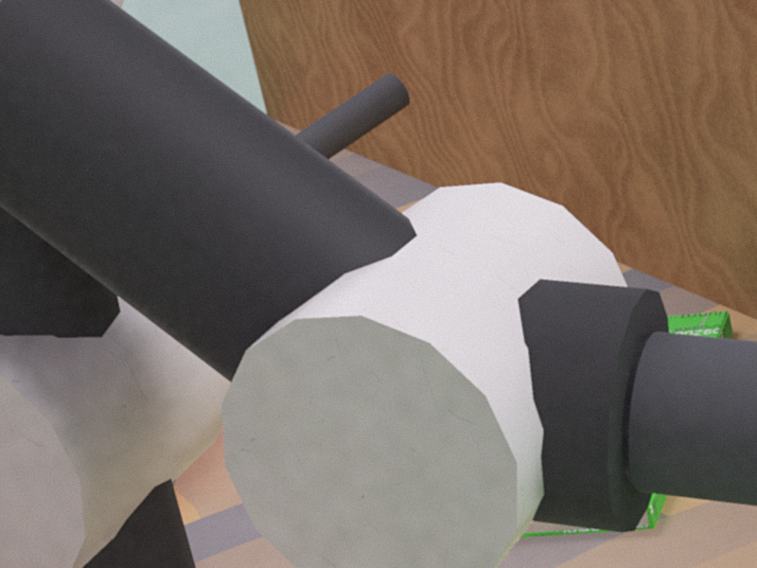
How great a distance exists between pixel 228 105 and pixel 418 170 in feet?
2.58

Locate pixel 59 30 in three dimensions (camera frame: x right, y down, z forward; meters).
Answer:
(-0.108, -0.085, 0.822)

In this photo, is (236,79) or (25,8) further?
(236,79)

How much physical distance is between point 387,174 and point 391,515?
87.4cm

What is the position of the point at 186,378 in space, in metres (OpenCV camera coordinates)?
(-0.072, 0.035, 0.915)

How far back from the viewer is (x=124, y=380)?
0.89m

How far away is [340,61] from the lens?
1667 millimetres

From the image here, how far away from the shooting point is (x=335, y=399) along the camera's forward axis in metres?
0.77

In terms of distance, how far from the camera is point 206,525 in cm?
116.7

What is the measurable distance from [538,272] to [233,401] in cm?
10.9

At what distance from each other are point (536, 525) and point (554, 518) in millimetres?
292

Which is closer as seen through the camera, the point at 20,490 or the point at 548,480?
the point at 548,480

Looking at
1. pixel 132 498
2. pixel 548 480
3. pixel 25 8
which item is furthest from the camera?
pixel 132 498

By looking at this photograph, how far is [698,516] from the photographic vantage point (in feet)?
3.48

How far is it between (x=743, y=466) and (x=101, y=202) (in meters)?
0.23

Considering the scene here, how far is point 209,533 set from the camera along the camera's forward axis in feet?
3.80

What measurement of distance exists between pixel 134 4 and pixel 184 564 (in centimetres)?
249.7

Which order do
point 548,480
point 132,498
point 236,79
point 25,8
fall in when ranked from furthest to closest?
point 236,79 → point 132,498 → point 25,8 → point 548,480

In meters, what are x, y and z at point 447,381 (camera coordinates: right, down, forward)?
(0.021, 0.030, 0.745)

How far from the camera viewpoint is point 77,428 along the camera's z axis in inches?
33.73

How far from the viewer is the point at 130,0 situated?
3363 mm

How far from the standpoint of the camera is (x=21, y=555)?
0.88 metres
